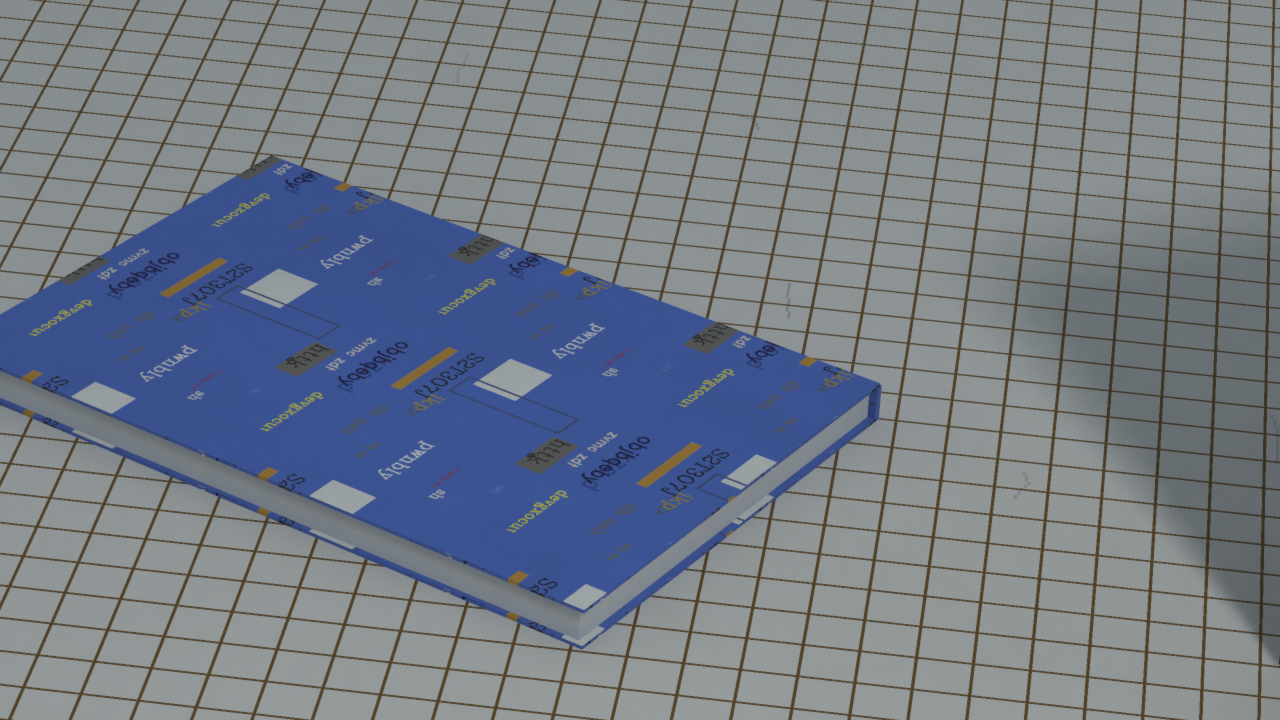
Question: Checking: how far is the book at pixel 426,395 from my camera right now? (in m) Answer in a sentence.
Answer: The estimated depth of the book at pixel 426,395 from the camera is 1.144m.

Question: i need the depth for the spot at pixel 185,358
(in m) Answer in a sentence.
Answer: The z-distance from the camera to the spot at pixel 185,358 is 1.154m.

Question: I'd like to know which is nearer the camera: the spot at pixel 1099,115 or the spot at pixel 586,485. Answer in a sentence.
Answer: Between the spot at pixel 1099,115 and the spot at pixel 586,485, the one that comes first in depth is the spot at pixel 586,485.

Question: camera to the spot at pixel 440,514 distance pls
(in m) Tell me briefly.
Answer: The depth of the spot at pixel 440,514 is 1.097m.

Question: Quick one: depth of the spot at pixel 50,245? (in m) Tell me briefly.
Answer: The spot at pixel 50,245 is at a depth of 1.224m.

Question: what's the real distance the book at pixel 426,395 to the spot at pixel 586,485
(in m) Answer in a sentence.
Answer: Taking depth into account, the book at pixel 426,395 and the spot at pixel 586,485 are 0.056m apart.

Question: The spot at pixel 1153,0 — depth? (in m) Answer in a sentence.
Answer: From the lens, the spot at pixel 1153,0 is about 1.389m away.

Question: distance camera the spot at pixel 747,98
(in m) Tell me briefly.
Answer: The spot at pixel 747,98 sits 1.319m from the camera.

